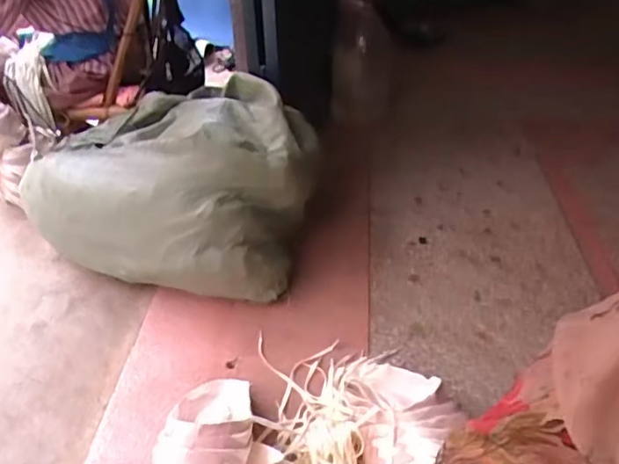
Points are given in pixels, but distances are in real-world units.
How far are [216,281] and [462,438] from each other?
0.928 m

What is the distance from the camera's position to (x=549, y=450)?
1.013 ft

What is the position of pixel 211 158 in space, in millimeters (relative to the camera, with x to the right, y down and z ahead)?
(-209, -157, 1178)

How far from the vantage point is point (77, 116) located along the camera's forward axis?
64.07 inches

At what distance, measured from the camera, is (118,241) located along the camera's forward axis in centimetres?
122.4

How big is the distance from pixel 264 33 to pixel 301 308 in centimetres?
64.3

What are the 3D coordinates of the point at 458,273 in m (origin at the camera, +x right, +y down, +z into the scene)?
(0.374, 0.105, 1.385)

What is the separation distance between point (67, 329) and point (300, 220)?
0.601m

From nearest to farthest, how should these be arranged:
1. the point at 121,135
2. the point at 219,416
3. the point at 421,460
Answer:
the point at 421,460 → the point at 219,416 → the point at 121,135

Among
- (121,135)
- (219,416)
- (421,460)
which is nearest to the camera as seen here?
(421,460)

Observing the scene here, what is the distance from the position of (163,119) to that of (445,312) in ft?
2.758

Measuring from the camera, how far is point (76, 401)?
112.4 cm

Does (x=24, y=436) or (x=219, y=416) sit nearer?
(x=219, y=416)

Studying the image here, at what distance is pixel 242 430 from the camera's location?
2.935ft

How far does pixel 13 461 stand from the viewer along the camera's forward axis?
1.022 metres

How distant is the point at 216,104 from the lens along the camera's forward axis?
1285 mm

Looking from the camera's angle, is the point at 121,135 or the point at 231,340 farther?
the point at 121,135

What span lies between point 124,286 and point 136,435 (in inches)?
17.79

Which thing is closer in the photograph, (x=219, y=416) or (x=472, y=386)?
(x=219, y=416)

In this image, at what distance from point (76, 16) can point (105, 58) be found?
0.135 metres

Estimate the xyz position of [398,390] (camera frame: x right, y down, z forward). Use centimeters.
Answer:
(17.2, 30.5, 106.1)

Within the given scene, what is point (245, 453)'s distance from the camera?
865mm

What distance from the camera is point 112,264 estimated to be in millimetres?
1275
